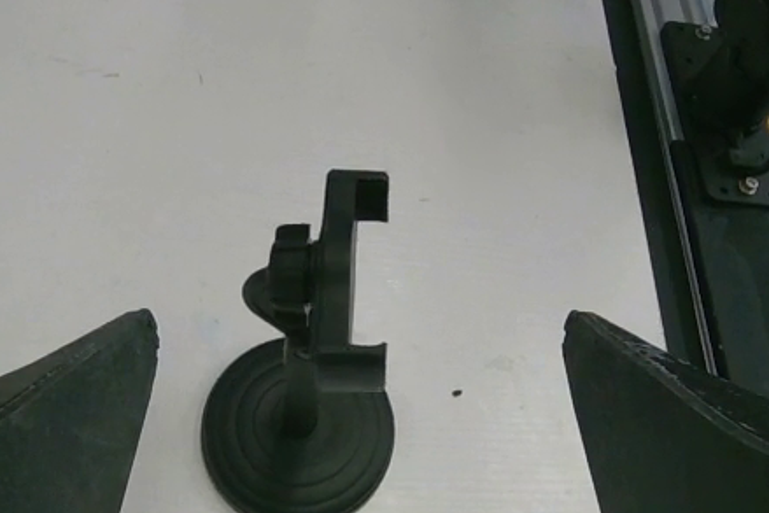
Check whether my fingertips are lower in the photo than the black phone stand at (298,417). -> No.
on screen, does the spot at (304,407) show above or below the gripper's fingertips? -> Below.
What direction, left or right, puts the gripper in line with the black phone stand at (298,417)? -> Left.
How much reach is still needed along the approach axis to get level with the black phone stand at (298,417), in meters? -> 0.081 m.
